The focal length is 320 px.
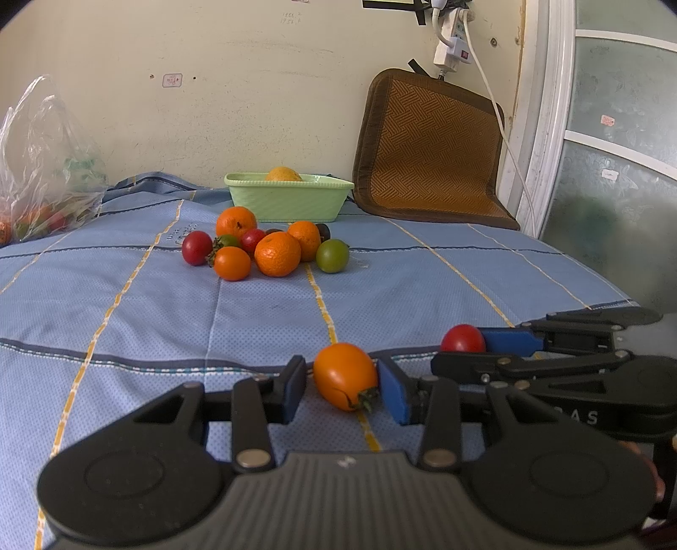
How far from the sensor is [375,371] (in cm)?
13.9

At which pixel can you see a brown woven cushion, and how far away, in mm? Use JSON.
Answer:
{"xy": [427, 148], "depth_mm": 570}

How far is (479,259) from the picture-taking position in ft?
1.19

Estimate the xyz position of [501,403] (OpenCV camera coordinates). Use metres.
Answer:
(0.045, 0.032, 0.079)

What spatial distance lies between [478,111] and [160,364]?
27.76 inches

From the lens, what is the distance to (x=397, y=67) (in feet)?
1.59

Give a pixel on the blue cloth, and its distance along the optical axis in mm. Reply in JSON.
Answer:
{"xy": [169, 321], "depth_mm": 180}

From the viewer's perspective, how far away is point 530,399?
7.9 centimetres

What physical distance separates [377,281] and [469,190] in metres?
0.52

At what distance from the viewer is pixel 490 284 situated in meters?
0.30

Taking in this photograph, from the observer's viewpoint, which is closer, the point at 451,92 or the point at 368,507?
the point at 368,507

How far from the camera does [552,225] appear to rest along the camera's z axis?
23.50 inches

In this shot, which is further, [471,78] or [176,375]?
[471,78]

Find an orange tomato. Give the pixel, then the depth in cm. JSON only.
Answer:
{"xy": [345, 376], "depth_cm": 13.4}

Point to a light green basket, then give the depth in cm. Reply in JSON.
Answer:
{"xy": [290, 198], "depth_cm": 37.3}

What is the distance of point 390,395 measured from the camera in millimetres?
118

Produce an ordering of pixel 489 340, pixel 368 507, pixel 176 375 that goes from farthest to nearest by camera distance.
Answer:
pixel 489 340, pixel 176 375, pixel 368 507

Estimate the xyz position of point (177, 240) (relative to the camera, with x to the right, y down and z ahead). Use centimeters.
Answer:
(-17.8, -5.3, 29.5)

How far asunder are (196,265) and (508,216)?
24.95 inches

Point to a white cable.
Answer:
(496,111)

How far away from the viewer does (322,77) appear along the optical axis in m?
0.46

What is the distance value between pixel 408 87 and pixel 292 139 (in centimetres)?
23.8
